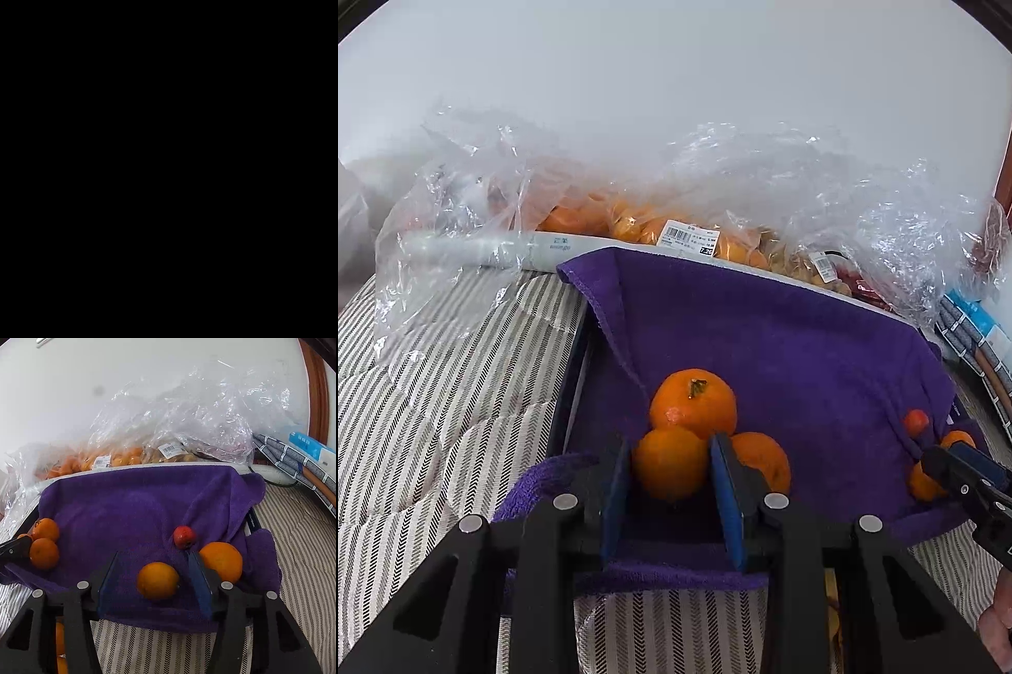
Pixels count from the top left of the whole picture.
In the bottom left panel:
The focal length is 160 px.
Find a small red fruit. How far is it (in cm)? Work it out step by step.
Position in the image: (184, 536)
Edges: (176, 527), (190, 546)
Span in pixels = √((190 − 176)² + (546 − 527)²) = 24 px
Physical span ≈ 2.3 cm
Depth = focal length × physical span ÷ span in pixels = 160 × 2.3 ÷ 24 = 15.3 cm
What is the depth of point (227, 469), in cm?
21.1
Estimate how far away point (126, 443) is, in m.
0.339
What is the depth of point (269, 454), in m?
0.218
